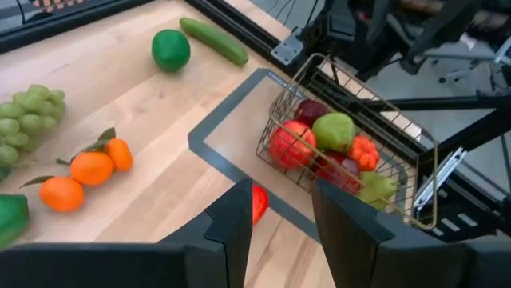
Q1. Relative to the pear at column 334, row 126, is steering to the left a move toward or away from it?
(1) toward
(2) away from
A1. 2

Q2. Taking the top-left corner as the origin, which would have the minimum y pixel coordinate, the cucumber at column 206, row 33 or the pear?
(1) the pear
(2) the cucumber
A2. 2

Q3. If the pear were moved slightly rightward in the frame, would it get farther from the cucumber in the image?
(1) yes
(2) no
A3. 1

Q4. If the photo were a map with north at the top, would the pear be north of the cucumber?
(1) yes
(2) no
A4. 2

